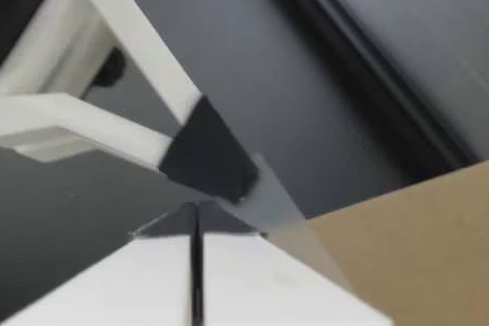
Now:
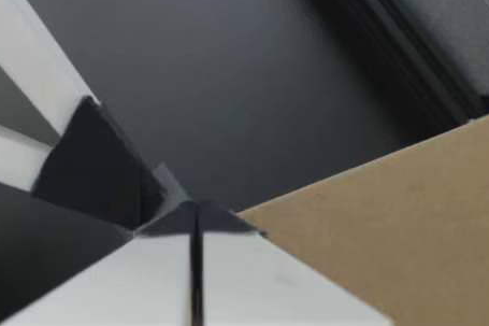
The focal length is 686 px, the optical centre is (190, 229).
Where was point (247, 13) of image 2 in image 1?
[291, 103]
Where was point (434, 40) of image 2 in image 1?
[446, 127]
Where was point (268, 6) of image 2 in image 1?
[308, 98]
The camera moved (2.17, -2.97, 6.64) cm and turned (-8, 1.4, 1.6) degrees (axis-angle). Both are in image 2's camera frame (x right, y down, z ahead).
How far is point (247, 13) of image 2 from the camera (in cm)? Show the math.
Same point in image 1: (291, 103)
Lens distortion: small
With the camera's turn undone = (291, 103) rotated by (8, -1.4, -1.6) degrees = (272, -1)
Disparity in x = 272 - 247 = 25 px
Pixels from centre = 272 - 190 = 82 px
Depth = (focal length * move right - pixels from centre * move ahead) / disparity = (686 * 2.17 - 82 * 6.64) / 25 = (1488.62 - 544.48) / 25 = 944.14 / 25 = 37.8 cm
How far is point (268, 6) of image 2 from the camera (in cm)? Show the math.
Same point in image 1: (308, 98)
Lens distortion: small
With the camera's turn undone = (308, 98) rotated by (8, -1.4, -1.6) degrees = (290, -7)
Disparity in x = 290 - 268 = 22 px
Pixels from centre = 290 - 190 = 100 px
Depth = (focal length * move right - pixels from centre * move ahead) / disparity = (686 * 2.17 - 100 * 6.64) / 22 = (1488.62 - 664) / 22 = 824.62 / 22 = 37.5 cm
